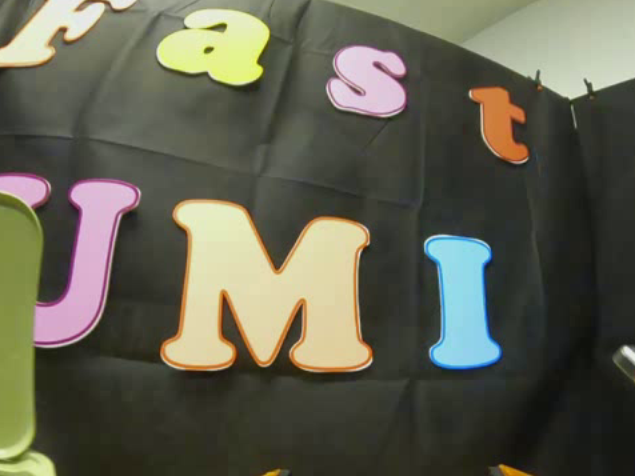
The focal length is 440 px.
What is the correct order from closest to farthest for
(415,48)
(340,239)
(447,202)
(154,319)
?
(154,319), (340,239), (447,202), (415,48)

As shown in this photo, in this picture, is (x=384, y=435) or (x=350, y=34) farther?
(x=350, y=34)

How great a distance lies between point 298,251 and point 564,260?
65.1 centimetres

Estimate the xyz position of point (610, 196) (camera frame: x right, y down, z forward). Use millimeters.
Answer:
(760, -145, 915)

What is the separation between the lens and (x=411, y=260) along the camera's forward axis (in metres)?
0.75

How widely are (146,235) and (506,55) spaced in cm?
211.0

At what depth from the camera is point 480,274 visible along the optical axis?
77.7 centimetres

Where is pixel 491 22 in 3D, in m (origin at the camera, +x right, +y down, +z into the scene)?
(0.988, -1.569, 2.147)

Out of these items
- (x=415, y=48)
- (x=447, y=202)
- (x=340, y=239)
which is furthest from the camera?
(x=415, y=48)

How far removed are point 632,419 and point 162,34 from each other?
4.418ft

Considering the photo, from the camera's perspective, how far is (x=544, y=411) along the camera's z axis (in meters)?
0.73

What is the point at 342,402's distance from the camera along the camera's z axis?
2.046 feet

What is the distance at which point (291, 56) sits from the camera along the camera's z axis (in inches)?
32.46

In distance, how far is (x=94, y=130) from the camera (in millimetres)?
631

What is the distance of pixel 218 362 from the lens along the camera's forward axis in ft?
1.94

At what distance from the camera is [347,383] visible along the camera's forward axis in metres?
0.64

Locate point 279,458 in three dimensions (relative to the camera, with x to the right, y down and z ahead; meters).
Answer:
(-0.073, 0.377, 0.566)

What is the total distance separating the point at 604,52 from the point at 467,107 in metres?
1.03

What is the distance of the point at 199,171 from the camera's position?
679mm

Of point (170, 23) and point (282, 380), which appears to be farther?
point (170, 23)

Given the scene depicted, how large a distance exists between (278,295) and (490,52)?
2.18 meters

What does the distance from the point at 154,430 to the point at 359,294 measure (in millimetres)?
416

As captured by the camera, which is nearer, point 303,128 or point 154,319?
point 154,319
